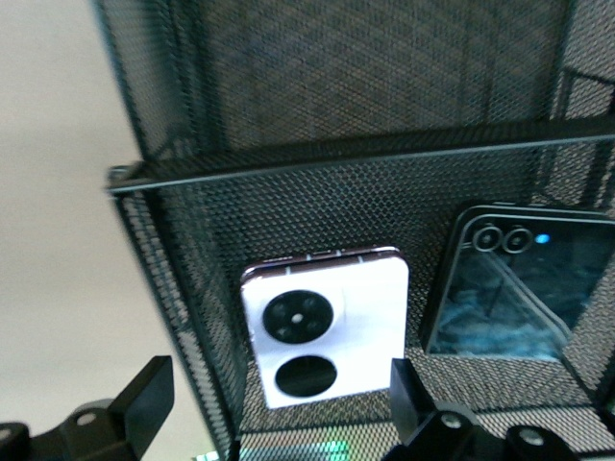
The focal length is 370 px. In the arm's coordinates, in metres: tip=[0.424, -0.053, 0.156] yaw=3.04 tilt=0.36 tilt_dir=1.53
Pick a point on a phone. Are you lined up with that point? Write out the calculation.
Phone: pixel (325, 311)
Spot straight below the gripper: (285, 343)
Gap right in the image: about 0.018 m
Gap up in the image: about 0.017 m
Image right, in the arm's axes = (cos(yaw), sin(yaw)) = (cos(3.04), sin(3.04)) = (-0.995, 0.101)
Image up, in the arm's axes = (-sin(yaw), cos(yaw)) = (-0.101, -0.995)
Move = gap right * image right + gap up * image up = 0.018 * (-0.995, 0.101) + 0.017 * (-0.101, -0.995) = (-0.020, -0.015) m
Target = tip + move = (0.424, -0.053) + (-0.020, -0.015) = (0.404, -0.068) m
Length of the move = sqrt((-0.020)^2 + (-0.015)^2) = 0.025 m
Lined up (within 0.02 m)? 0.025 >= 0.02, so no
